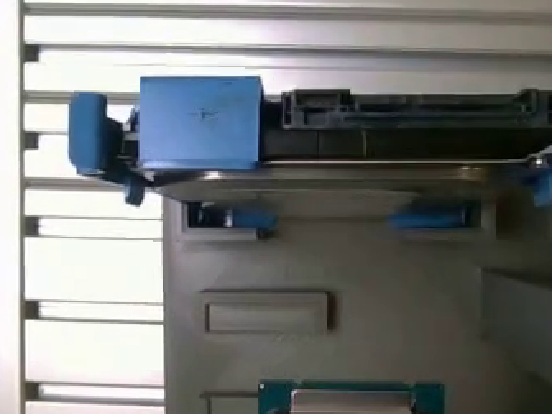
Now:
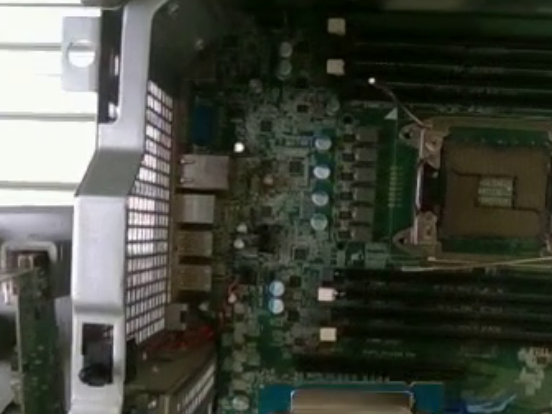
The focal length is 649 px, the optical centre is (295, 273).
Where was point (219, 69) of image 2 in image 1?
out of view
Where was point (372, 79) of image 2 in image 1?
out of view
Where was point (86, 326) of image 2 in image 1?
out of view
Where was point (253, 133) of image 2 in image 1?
out of view
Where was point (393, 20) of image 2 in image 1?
out of view
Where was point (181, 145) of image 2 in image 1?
out of view
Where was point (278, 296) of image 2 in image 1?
out of view
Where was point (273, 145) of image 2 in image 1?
out of view
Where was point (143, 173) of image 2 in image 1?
out of view
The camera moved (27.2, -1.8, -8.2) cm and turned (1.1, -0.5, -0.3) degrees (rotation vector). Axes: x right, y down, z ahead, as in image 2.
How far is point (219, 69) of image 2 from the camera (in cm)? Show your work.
Match in image 1: out of view, so can't triangulate
Depth ~ 34.7 cm
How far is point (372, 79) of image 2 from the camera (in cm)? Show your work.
Match in image 1: out of view, so can't triangulate
Depth ~ 33.9 cm
